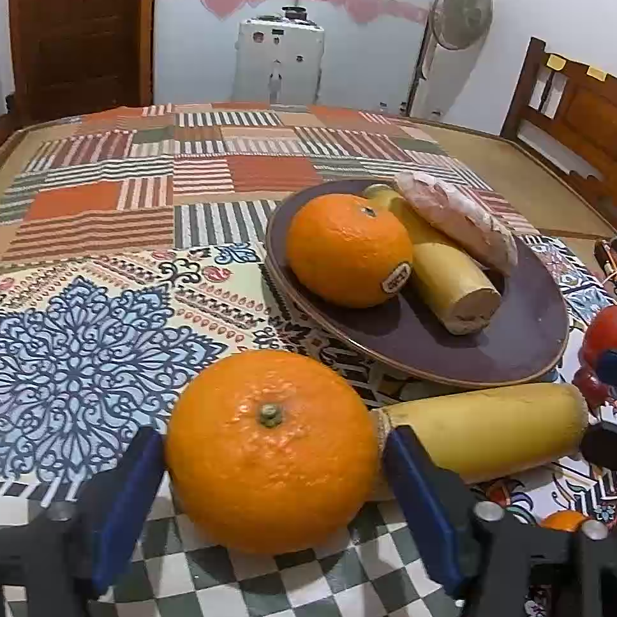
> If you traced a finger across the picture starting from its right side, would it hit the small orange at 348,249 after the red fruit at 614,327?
Yes
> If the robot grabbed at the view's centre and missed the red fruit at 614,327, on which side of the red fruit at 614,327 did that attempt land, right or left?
Left
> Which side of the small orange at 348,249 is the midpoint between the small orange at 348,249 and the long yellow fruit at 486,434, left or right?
Right
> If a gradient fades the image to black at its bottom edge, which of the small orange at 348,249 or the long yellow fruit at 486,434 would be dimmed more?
The long yellow fruit
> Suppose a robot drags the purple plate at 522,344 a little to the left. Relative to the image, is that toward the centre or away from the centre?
Toward the centre
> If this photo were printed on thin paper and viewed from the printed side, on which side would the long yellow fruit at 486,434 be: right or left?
Right
